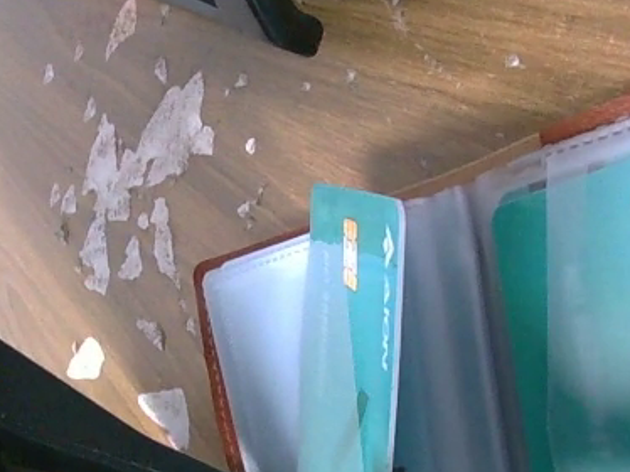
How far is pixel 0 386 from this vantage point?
0.446 ft

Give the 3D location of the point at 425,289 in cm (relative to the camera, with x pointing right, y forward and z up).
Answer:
(1.9, 11.2, -0.9)

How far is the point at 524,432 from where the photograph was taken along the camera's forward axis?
0.095 metres

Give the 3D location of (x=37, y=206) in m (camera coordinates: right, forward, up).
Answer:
(-0.119, 0.301, 0.012)

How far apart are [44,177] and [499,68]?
9.21 inches

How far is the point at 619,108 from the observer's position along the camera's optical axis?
9.2 centimetres

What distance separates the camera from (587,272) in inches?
3.48

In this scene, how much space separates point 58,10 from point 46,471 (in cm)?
21.3

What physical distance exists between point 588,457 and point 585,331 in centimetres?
1.8

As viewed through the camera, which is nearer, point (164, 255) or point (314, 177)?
point (314, 177)

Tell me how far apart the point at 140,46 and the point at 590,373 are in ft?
0.607

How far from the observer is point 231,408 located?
16.3 cm

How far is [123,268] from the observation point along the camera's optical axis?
0.230 metres

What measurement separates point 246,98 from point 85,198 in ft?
0.363

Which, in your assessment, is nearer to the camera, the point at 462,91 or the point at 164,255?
the point at 462,91

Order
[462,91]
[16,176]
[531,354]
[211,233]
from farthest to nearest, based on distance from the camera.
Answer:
1. [16,176]
2. [211,233]
3. [462,91]
4. [531,354]

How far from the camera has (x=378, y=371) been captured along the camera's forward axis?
0.097m

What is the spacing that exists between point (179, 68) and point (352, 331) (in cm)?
12.4

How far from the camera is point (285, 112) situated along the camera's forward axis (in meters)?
0.161

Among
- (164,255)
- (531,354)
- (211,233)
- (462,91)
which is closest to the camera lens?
(531,354)

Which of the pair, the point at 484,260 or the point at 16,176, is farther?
the point at 16,176

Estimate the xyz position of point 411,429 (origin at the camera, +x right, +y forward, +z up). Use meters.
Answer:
(0.017, 0.110, -0.033)

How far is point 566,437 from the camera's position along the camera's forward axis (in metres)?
0.088
